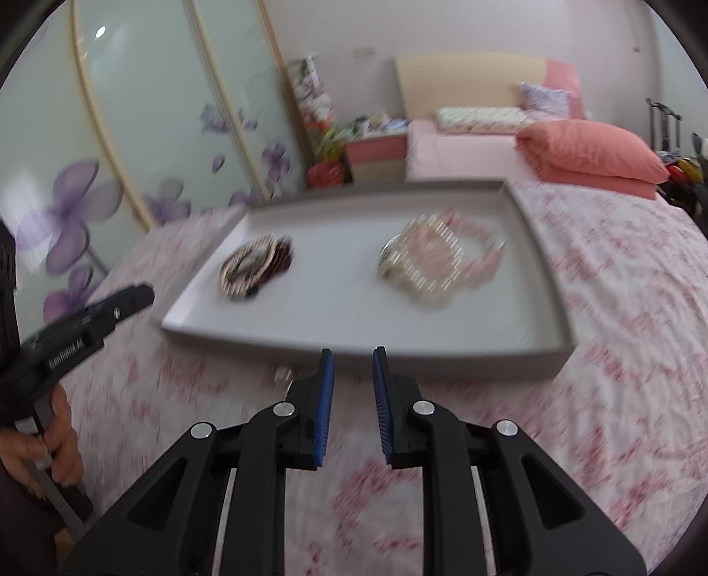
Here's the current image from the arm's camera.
What's the depth to the spot at pixel (x=482, y=417)?
around 12.5 cm

What's the depth to the spot at pixel (x=340, y=522)?
around 10.1 cm

What's the depth to the spot at pixel (x=379, y=360)?
around 10.6 cm

What's the depth to the spot at pixel (x=467, y=251)?
around 22.0 cm

What's the depth to the spot at pixel (x=360, y=378)?
around 15.8 cm

What's the depth to the spot at pixel (x=404, y=415)?
around 7.7 cm

